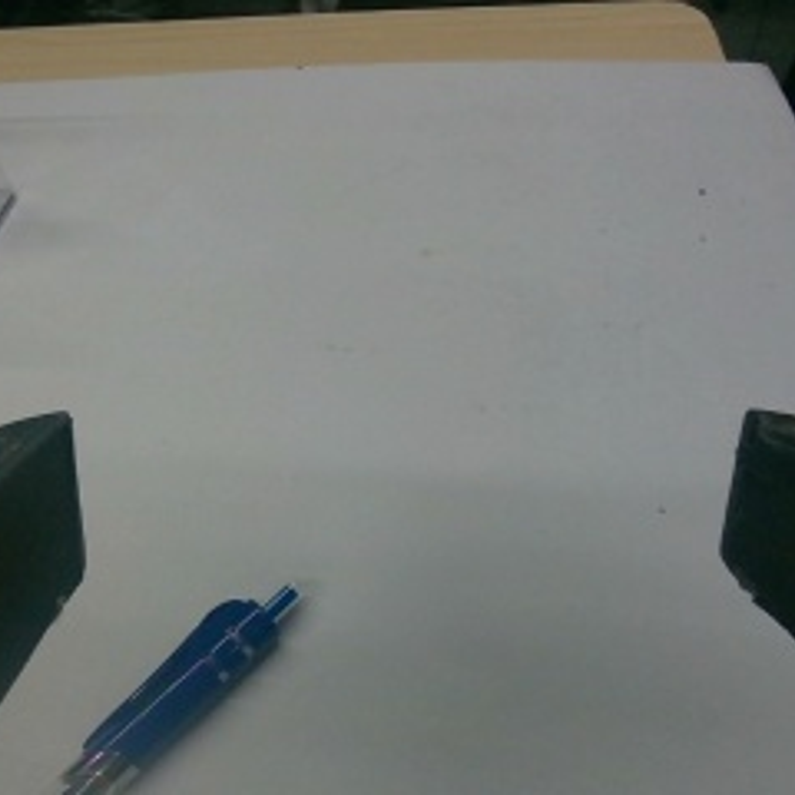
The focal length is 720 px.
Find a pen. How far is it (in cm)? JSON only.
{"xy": [230, 640], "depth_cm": 16.7}
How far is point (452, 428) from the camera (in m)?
0.206
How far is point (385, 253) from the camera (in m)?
0.252
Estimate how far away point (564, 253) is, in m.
0.243
